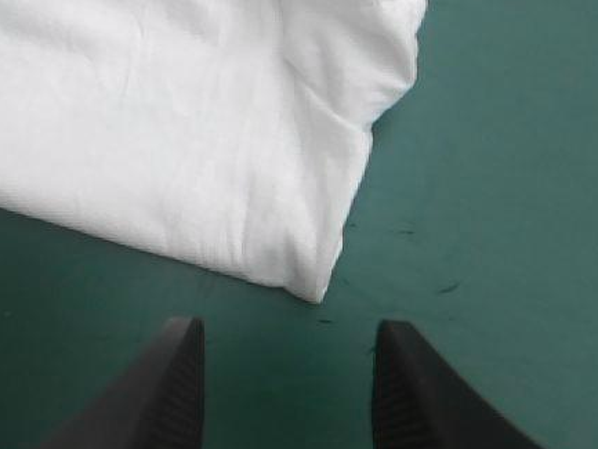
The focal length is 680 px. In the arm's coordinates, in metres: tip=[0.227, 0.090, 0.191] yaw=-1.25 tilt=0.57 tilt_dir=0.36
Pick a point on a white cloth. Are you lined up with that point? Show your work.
White cloth: pixel (152, 69)
Spot straight below the gripper: (291, 351)
Error right in the picture ≈ -0.051 m
Error up in the picture ≈ 0.097 m
Picture right, in the arm's axes = (cos(yaw), sin(yaw)) = (cos(-1.25), sin(-1.25)) = (0.315, -0.949)
Picture up, in the arm's axes = (-sin(yaw), cos(yaw)) = (0.949, 0.315)
Move = error right × picture right + error up × picture up = -0.051 × (0.315, -0.949) + 0.097 × (0.949, 0.315) = (0.076, 0.079) m
Goal = tip + move = (0.227, 0.090) + (0.076, 0.079) = (0.303, 0.169) m
Distance to move = √(0.076² + 0.079²) = 0.110 m
Lined up (within 0.02 m)? 0.110 ≥ 0.02, so no
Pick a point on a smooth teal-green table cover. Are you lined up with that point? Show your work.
Smooth teal-green table cover: pixel (539, 214)
Spot straight below the gripper: (291, 351)
Error right in the picture ≈ 0.084 m
Error up in the picture ≈ 0.048 m
Picture right, in the arm's axes = (cos(yaw), sin(yaw)) = (cos(-1.25), sin(-1.25)) = (0.315, -0.949)
Picture up, in the arm's axes = (-sin(yaw), cos(yaw)) = (0.949, 0.315)
Move = error right × picture right + error up × picture up = 0.084 × (0.315, -0.949) + 0.048 × (0.949, 0.315) = (0.072, -0.065) m
Goal = tip + move = (0.227, 0.090) + (0.072, -0.065) = (0.299, 0.025) m
Distance to move = √(0.072² + (-0.065)²) = 0.097 m
Lined up (within 0.02 m)? 0.097 ≥ 0.02, so no
